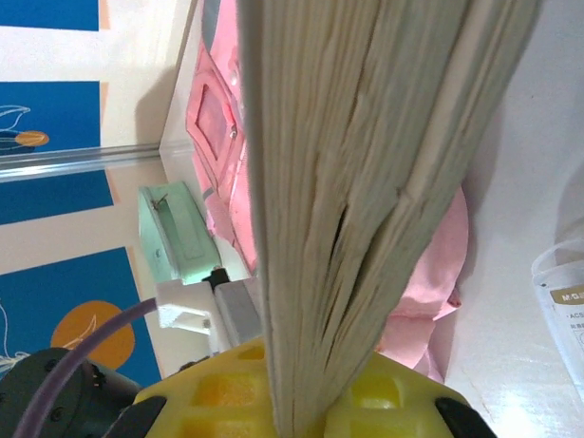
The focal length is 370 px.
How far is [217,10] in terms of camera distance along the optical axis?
1.292ft

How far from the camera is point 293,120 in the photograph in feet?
0.178

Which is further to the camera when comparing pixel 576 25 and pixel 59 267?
pixel 59 267

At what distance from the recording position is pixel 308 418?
0.061 metres

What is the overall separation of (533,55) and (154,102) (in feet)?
2.558

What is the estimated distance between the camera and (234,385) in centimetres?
7.2

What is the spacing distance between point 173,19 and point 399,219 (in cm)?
69.6

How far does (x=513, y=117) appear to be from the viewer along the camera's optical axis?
0.704 ft

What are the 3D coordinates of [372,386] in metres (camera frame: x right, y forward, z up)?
(0.015, 0.071, -0.032)

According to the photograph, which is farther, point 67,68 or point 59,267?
point 59,267

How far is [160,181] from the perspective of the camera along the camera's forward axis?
986 mm

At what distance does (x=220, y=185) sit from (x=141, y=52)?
14.55 inches

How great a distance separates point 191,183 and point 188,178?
0.88 inches

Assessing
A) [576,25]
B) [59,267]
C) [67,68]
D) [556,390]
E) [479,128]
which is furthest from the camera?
[59,267]

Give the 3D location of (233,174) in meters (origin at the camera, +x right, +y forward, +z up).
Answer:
(-0.069, 0.442, 0.053)

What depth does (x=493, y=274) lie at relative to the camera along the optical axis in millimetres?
244

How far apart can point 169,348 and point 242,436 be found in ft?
2.902

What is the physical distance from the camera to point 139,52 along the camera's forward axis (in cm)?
67.2

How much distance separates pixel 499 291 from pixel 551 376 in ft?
0.186

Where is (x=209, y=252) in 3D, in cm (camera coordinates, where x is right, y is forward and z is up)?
(-15.5, 70.1, -6.2)

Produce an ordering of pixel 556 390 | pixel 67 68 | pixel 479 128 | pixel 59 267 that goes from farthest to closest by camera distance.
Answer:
pixel 59 267
pixel 67 68
pixel 556 390
pixel 479 128

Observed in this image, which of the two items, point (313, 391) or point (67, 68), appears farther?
point (67, 68)

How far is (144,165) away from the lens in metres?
0.984
